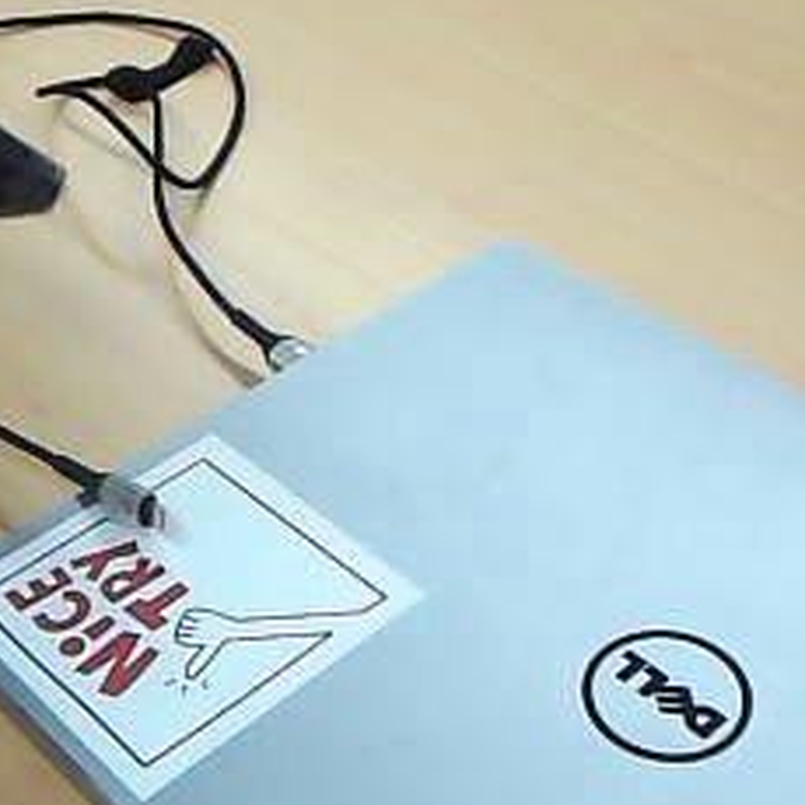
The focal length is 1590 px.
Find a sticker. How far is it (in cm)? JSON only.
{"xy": [155, 638], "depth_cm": 40.1}
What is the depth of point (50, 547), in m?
0.426
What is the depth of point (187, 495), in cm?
43.9
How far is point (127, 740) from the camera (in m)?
0.378
